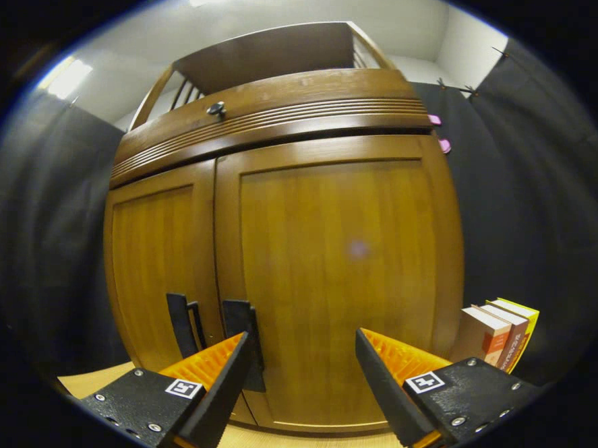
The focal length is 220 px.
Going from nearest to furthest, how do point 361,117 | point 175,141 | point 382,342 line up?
point 382,342
point 361,117
point 175,141

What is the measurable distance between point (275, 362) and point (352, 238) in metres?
0.202

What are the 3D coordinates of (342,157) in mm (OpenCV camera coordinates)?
(49, -87, 233)

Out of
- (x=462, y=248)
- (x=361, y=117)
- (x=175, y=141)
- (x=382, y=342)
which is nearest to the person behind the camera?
(x=382, y=342)

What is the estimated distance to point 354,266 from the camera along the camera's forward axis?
8.60 inches

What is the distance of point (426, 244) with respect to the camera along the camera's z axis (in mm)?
203

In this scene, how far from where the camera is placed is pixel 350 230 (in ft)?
0.737

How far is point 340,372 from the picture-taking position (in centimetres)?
20.2

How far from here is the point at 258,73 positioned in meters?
0.612

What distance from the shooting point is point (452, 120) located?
754 millimetres

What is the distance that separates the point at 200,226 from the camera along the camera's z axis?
0.267m

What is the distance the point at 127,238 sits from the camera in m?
0.290

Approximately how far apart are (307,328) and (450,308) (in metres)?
0.169

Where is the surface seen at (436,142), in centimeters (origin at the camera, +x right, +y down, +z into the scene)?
(17.1, -11.8, 21.2)

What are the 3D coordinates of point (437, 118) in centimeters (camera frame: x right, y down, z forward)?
(68.1, -60.2, 78.0)

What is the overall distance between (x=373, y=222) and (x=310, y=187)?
0.270 ft

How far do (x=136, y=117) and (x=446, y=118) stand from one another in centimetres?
124.6

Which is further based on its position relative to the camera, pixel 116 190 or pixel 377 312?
pixel 116 190

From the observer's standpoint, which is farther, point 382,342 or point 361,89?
point 361,89

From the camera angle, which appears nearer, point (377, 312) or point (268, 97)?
point (377, 312)

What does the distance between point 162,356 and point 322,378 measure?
0.282 m

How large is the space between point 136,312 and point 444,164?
536 mm

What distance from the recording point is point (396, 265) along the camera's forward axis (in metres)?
0.208
